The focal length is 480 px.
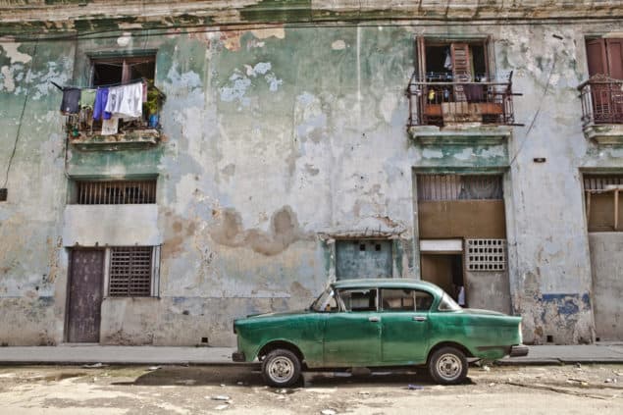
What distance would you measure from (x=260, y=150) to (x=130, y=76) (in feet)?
13.1

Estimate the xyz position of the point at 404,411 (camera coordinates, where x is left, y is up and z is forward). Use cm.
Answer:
(-108, -235, 554)

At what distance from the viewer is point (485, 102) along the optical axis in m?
11.3

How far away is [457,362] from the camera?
6.91 m

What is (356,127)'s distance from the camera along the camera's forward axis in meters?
11.3

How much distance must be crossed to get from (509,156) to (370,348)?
21.4 feet

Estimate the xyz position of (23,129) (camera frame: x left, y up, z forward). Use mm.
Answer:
(7083, 1903, 11797)

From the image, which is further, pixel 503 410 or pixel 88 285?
pixel 88 285

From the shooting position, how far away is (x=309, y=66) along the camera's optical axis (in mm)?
11555

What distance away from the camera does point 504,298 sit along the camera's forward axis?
10961 mm

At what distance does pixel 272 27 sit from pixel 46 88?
19.0ft

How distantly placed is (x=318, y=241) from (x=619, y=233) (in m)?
6.92

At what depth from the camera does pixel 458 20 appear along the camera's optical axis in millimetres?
11617

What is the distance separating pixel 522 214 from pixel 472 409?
21.2 feet

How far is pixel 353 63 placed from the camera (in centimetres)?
1152

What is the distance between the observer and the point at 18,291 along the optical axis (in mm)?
11227

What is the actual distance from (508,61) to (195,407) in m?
10.2

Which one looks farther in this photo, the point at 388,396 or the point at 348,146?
the point at 348,146

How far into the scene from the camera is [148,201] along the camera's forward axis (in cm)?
1167

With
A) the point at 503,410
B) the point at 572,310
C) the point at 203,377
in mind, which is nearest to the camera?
the point at 503,410

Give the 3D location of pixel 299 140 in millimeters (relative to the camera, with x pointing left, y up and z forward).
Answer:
(277, 1570, 11305)

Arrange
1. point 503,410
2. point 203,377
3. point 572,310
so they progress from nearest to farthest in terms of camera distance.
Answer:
point 503,410 → point 203,377 → point 572,310
